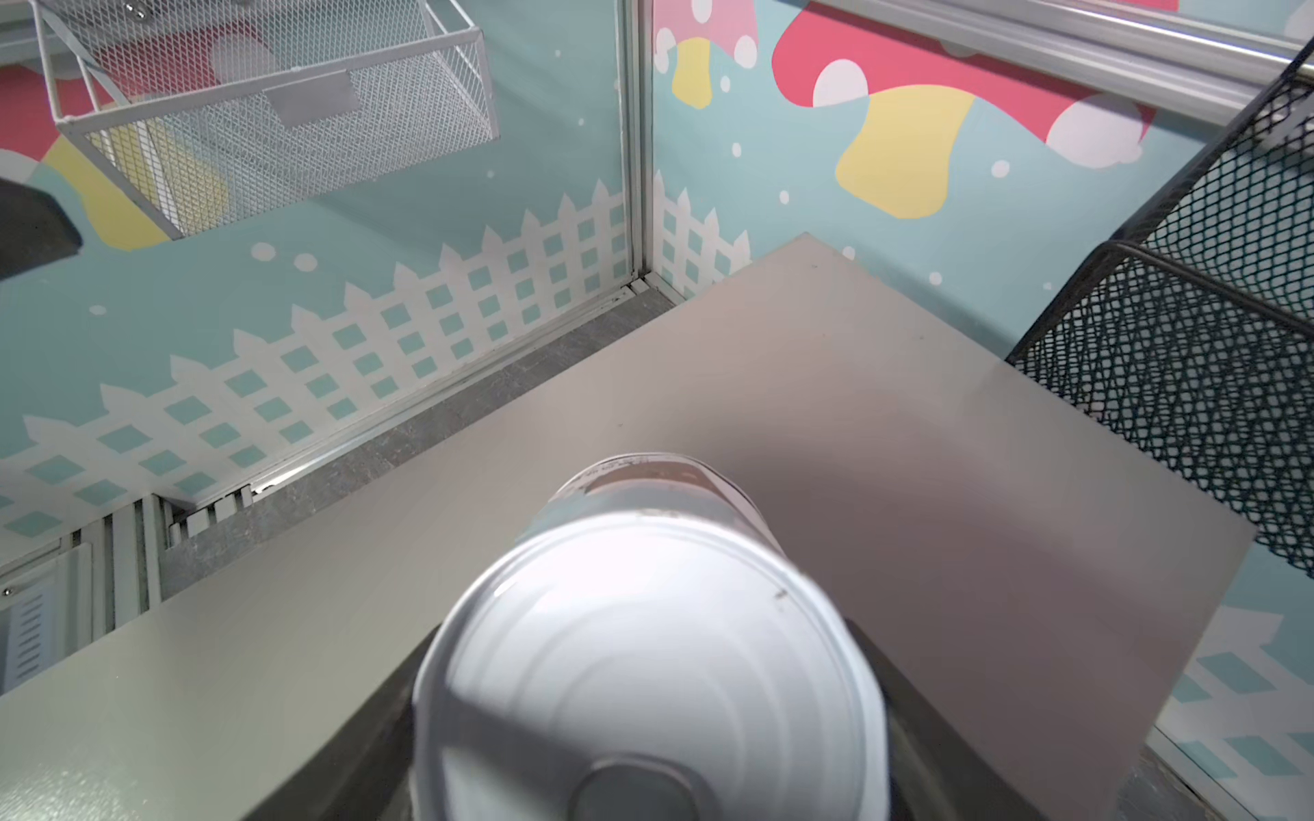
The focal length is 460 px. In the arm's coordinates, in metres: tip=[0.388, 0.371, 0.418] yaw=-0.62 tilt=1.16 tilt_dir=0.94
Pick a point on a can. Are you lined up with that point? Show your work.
Can: pixel (645, 674)
Going straight down, the gripper lands at: (641, 654)
Gap right in the picture ≈ 0.001 m
Gap up in the picture ≈ -0.007 m
Picture right, in the arm's axes = (cos(yaw), sin(yaw)) = (cos(-0.62), sin(-0.62)) = (0.814, -0.581)
Picture up, in the arm's axes = (-sin(yaw), cos(yaw)) = (0.581, 0.814)
Move = gap right × picture right + gap up × picture up = 0.001 × (0.814, -0.581) + (-0.007) × (0.581, 0.814) = (-0.003, -0.006) m
Goal = tip + move = (0.388, 0.371) + (-0.003, -0.006) = (0.385, 0.365) m
Length of the move = √((-0.003)² + (-0.006)²) = 0.007 m
Lined up (within 0.02 m)? 0.007 < 0.02, so yes
